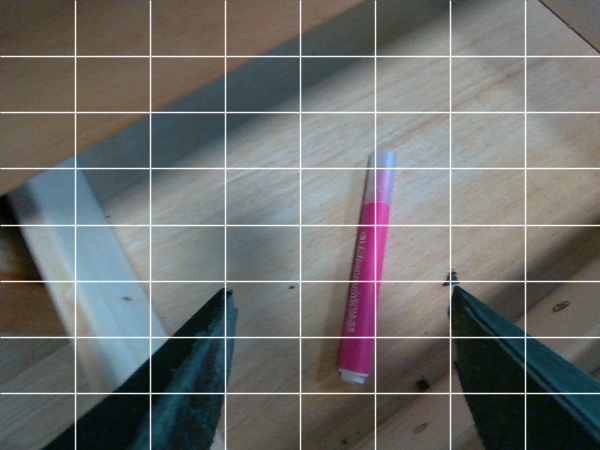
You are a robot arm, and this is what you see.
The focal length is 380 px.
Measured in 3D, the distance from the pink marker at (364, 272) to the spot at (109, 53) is 156 mm.
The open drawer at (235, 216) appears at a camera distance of 225 mm.
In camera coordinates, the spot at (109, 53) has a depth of 91 mm.
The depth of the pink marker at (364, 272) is 205 mm.
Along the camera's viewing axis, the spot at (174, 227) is 221 mm out.
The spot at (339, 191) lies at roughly 231 mm from the camera.
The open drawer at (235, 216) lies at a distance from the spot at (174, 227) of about 36 mm.
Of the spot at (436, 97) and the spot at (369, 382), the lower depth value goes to the spot at (369, 382).
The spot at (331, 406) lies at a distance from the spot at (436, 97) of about 206 mm.
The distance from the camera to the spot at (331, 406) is 192 mm.
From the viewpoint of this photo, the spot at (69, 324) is 137 mm away.
